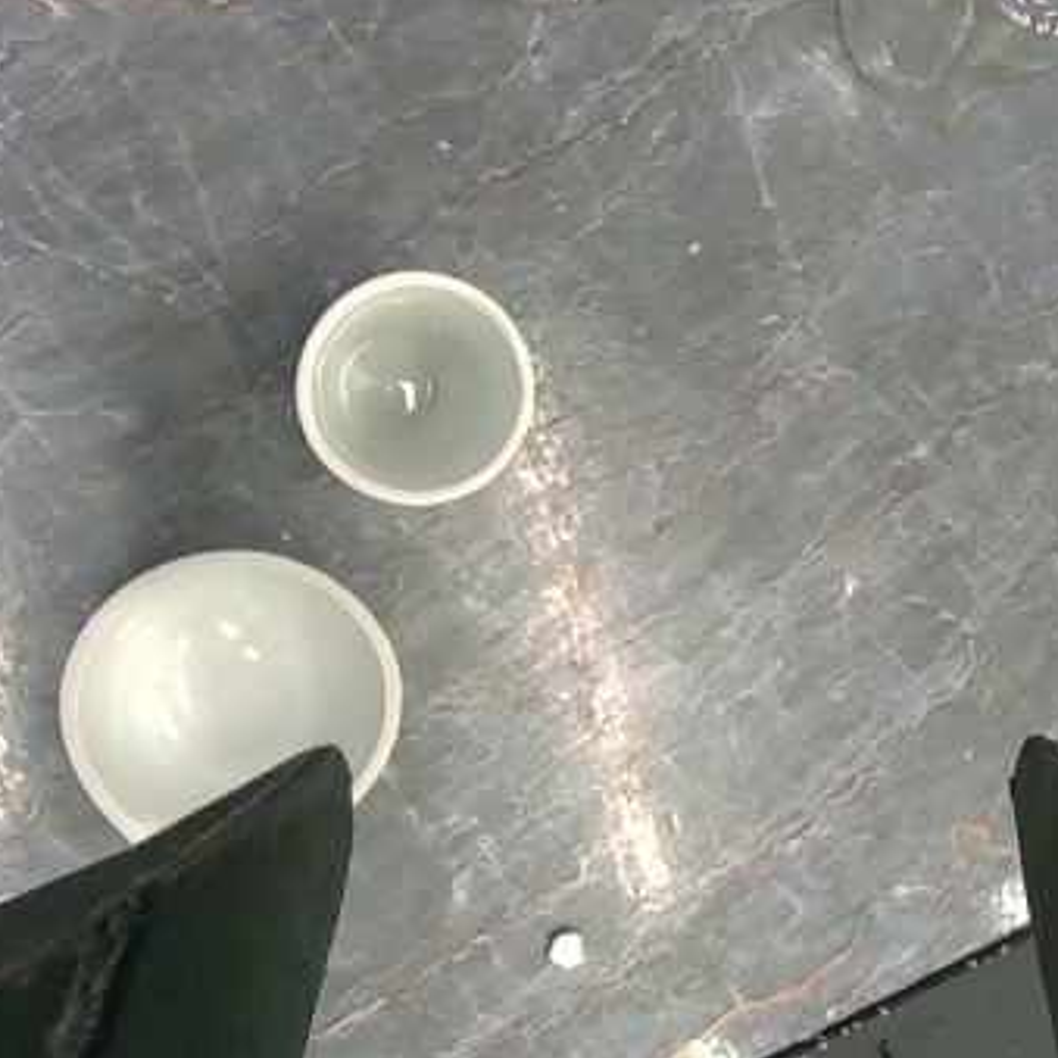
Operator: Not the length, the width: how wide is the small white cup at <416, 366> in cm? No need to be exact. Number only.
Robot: 4
